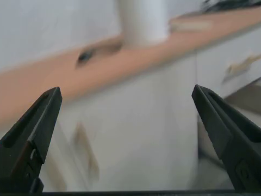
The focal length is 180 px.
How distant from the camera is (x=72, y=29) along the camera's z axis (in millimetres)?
833

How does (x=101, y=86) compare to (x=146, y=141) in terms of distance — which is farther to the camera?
(x=146, y=141)

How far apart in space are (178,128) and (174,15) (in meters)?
0.861

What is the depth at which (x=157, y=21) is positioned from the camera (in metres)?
0.514

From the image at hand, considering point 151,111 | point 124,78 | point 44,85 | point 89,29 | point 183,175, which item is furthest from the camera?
point 89,29

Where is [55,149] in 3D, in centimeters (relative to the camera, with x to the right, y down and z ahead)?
(-15.5, 10.7, 35.3)

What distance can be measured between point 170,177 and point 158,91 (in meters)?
0.364

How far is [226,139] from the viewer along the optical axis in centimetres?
9.6

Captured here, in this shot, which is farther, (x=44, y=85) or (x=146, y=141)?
(x=146, y=141)

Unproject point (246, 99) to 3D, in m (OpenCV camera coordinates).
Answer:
(0.493, 0.008, 0.808)

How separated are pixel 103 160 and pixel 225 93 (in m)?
0.512

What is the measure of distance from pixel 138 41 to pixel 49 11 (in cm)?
49.2

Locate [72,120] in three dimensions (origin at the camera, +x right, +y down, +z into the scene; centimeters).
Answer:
(-11.8, 4.6, 35.4)

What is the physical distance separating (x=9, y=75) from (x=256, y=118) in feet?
3.009

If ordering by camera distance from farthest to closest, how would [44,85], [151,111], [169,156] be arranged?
[169,156], [151,111], [44,85]

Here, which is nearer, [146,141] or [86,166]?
[86,166]

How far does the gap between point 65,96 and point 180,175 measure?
0.576m

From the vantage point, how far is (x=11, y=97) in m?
0.296

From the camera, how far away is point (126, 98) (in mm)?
418

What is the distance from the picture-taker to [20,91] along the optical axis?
12.42 inches

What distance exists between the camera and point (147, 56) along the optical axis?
40.2 centimetres

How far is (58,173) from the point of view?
37.4 cm

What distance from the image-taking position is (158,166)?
0.595 metres
